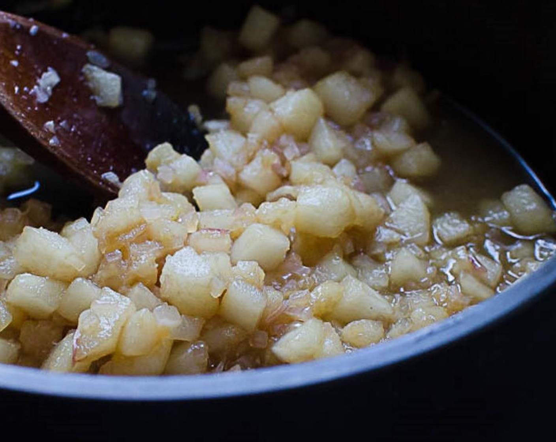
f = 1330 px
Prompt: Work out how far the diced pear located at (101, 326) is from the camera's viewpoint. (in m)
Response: 0.300 m

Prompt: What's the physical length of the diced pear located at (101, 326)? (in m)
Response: 0.018 m

